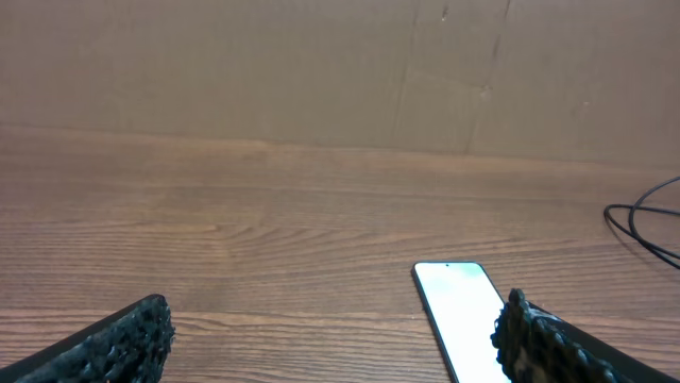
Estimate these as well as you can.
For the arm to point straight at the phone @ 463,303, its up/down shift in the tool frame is 160 mm down.
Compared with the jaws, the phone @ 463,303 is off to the right.
